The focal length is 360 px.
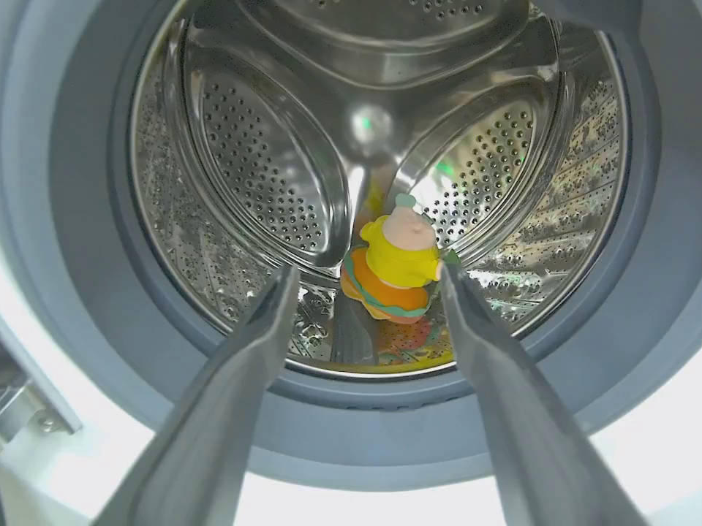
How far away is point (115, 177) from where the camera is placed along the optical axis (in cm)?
20.1

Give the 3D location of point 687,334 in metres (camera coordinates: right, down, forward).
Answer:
(0.169, 0.037, 0.165)

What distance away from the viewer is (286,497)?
10.52 inches

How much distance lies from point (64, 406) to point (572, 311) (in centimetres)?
32.3

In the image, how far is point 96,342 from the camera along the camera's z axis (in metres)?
0.187

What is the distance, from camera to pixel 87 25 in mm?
120

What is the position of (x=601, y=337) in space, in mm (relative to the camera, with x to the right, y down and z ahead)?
(151, 45, 205)

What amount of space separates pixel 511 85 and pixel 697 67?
384mm

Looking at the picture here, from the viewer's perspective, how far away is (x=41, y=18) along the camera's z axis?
11.7 centimetres

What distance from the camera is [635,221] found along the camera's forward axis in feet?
0.606

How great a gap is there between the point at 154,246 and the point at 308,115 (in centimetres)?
30.9

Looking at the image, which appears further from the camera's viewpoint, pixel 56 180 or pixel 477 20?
pixel 477 20

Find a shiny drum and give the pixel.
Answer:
(262, 168)

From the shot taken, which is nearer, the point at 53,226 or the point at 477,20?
the point at 53,226

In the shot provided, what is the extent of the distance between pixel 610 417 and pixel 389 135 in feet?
1.373

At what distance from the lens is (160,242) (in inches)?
9.99

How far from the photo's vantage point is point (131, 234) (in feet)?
0.715

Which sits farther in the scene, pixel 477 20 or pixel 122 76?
pixel 477 20
